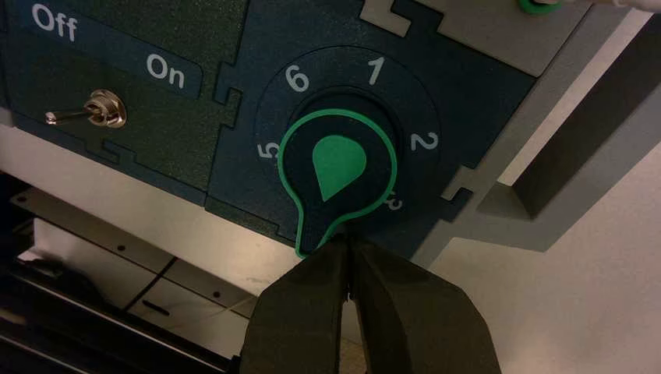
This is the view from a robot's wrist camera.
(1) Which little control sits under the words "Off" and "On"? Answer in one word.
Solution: Switch
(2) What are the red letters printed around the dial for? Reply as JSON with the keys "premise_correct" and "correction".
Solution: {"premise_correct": false, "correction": "The markings around the dial are white numbers, not red letters."}
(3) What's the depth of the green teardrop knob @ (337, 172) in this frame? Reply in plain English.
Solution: In this image, the depth of the green teardrop knob @ (337, 172) is roughly 0.115m.
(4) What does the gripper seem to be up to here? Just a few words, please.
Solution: Turning a numbered rotary knob
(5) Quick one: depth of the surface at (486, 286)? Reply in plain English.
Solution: The distance from the camera to the surface at (486, 286) comes out to 0.262m.
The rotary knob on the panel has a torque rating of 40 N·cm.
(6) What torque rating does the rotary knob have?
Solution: The rotary knob has a torque rating of 40 N·cm.
